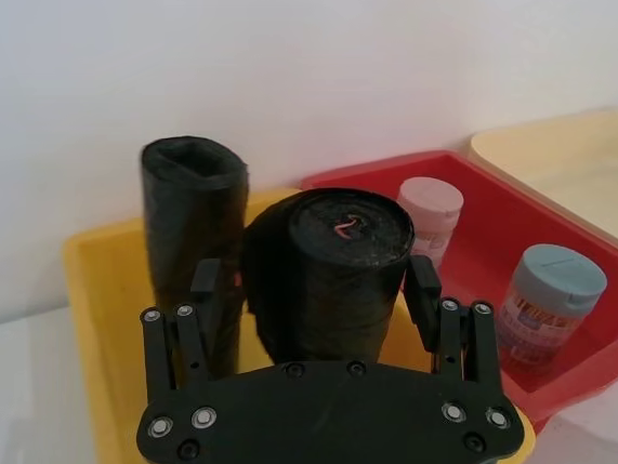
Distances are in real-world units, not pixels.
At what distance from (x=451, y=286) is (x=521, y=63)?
0.876 ft

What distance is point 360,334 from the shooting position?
16.3cm

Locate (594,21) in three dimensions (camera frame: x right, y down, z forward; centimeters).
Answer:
(32.6, -24.1, 48.8)

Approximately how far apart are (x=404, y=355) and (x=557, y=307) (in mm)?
102

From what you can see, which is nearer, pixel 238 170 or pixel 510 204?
pixel 238 170

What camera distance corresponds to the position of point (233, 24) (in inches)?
11.01

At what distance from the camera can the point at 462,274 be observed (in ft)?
1.308

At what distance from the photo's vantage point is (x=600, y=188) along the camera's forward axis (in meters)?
0.589

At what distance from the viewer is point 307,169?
37.9cm

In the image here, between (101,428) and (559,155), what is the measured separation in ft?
2.042

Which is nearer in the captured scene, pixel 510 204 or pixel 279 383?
pixel 279 383

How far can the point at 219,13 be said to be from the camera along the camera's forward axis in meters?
0.271

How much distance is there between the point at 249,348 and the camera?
30.5 centimetres

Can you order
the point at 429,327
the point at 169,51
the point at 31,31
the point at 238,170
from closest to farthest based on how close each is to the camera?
the point at 429,327 < the point at 238,170 < the point at 31,31 < the point at 169,51

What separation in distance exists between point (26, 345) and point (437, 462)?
279mm

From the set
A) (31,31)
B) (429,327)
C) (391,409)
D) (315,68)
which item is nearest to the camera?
(391,409)

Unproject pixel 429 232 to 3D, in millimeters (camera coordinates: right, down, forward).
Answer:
(97, 0, 347)

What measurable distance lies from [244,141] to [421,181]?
153 millimetres

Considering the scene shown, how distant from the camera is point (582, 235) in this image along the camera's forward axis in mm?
342

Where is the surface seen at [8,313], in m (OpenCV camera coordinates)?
(-0.205, 0.055, 0.284)

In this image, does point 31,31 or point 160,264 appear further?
point 31,31

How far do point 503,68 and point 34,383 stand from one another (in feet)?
1.649

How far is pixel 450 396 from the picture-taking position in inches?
4.32
